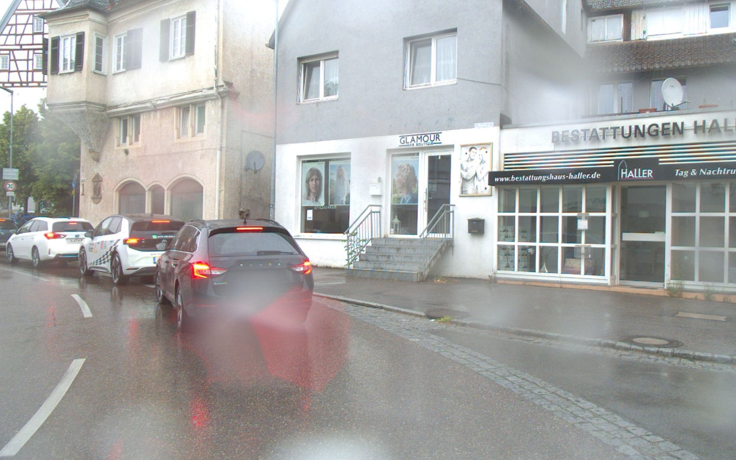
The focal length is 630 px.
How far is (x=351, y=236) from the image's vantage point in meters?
18.3

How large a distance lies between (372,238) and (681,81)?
1359cm

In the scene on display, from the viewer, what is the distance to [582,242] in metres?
14.2

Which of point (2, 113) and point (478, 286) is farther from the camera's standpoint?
point (2, 113)

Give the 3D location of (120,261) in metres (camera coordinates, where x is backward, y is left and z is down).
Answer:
(-14.23, 5.53, 0.67)

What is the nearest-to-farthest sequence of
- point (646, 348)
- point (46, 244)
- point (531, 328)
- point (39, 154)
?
point (646, 348) < point (531, 328) < point (46, 244) < point (39, 154)

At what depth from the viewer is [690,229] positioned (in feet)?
45.2

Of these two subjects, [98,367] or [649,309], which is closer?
[98,367]

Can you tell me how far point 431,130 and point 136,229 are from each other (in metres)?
7.74

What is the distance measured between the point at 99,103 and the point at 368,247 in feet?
48.6

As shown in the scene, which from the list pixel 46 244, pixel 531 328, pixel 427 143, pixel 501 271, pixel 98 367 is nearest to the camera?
pixel 98 367

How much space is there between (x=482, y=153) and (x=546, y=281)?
3500 millimetres

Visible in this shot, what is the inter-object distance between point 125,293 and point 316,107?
26.6 ft

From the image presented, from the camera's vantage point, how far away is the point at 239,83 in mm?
22229

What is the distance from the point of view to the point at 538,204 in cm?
1801

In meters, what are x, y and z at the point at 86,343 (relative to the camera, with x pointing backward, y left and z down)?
(-7.95, 3.50, 1.35)

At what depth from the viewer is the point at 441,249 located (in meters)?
15.8

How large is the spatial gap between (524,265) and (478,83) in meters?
4.53

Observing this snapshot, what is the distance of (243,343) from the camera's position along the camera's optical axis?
792 centimetres

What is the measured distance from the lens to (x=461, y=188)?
53.5 ft

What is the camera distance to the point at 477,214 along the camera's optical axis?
1603cm

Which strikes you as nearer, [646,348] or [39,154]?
[646,348]

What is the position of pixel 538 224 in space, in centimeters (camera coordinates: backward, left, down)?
(-1814, -489, -15)
